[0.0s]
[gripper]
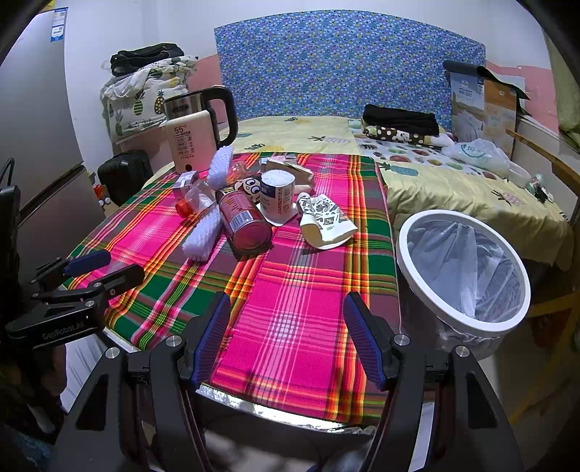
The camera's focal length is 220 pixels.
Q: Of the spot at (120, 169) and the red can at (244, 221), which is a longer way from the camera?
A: The spot at (120, 169)
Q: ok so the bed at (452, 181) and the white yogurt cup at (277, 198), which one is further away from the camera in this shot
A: The bed
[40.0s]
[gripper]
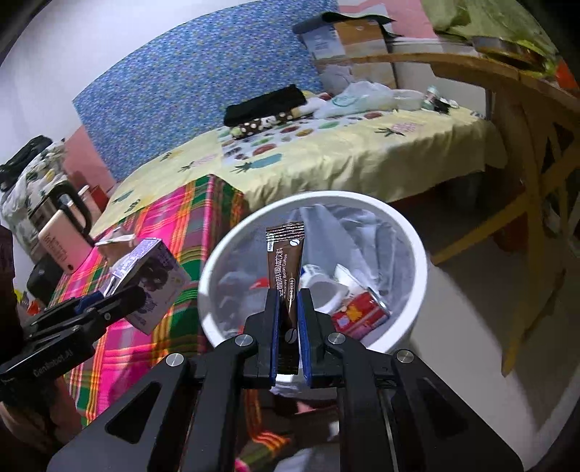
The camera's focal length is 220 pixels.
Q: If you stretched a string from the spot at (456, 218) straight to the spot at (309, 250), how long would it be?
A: Approx. 33.7in
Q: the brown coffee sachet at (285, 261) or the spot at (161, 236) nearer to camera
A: The brown coffee sachet at (285, 261)
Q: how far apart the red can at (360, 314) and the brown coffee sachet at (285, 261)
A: Approx. 6.5in
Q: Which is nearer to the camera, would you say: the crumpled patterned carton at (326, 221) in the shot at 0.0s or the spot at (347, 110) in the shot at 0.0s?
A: The crumpled patterned carton at (326, 221) in the shot at 0.0s
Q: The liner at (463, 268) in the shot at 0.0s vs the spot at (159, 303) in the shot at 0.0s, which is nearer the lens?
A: The spot at (159, 303) in the shot at 0.0s
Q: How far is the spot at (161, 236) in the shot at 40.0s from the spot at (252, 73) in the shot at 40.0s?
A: Approx. 49.3in
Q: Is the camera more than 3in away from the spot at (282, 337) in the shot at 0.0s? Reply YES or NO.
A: YES
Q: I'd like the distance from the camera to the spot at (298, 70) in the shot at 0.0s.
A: Approx. 45.3in
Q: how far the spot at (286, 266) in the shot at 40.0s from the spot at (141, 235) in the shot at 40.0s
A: Approx. 15.0in
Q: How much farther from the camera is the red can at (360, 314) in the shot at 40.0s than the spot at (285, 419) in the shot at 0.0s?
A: 4.6in
